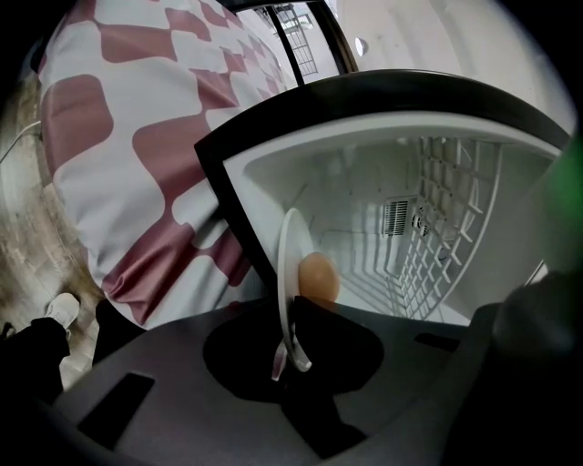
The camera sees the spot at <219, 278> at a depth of 12 cm.
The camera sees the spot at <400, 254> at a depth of 30 cm.
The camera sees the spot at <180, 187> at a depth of 9 cm.
